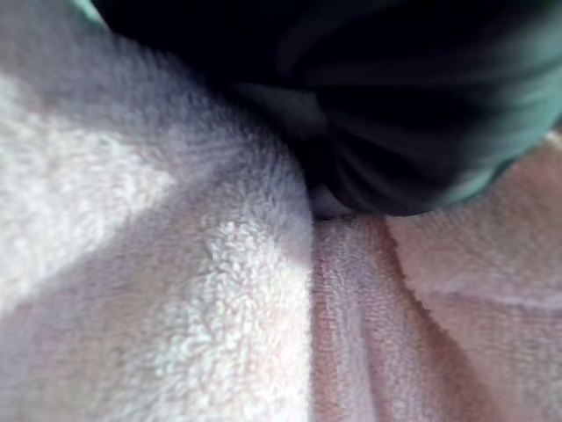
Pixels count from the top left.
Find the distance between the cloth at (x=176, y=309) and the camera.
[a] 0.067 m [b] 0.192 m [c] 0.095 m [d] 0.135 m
a
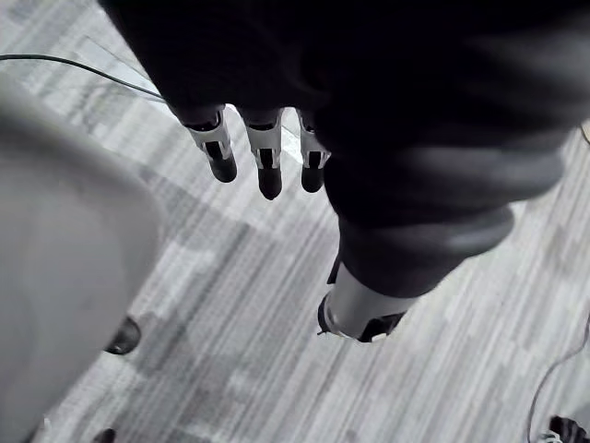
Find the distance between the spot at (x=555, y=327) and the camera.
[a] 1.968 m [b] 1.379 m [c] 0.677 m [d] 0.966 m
d
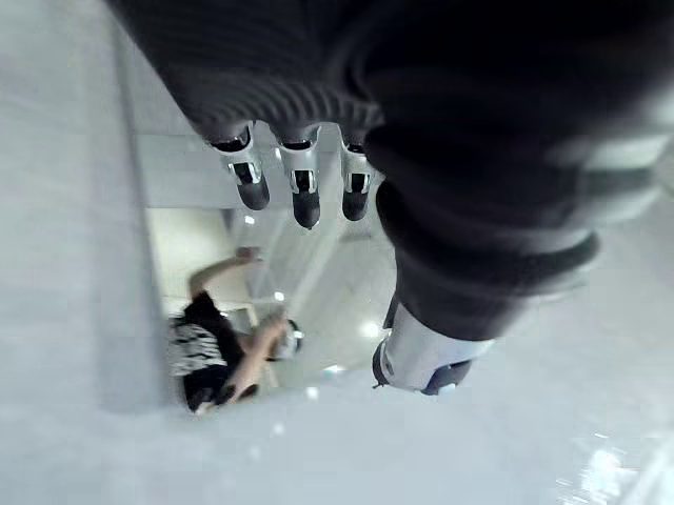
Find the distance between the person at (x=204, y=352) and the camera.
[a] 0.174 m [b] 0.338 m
a
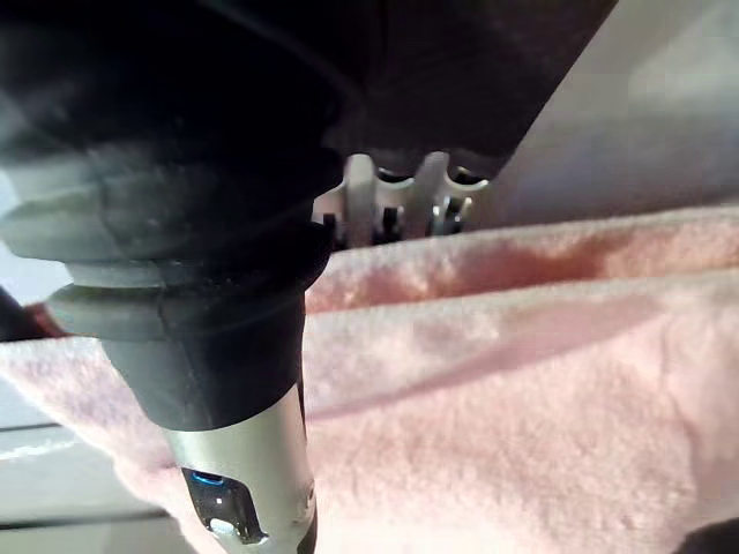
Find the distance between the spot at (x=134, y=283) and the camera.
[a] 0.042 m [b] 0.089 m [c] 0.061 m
c
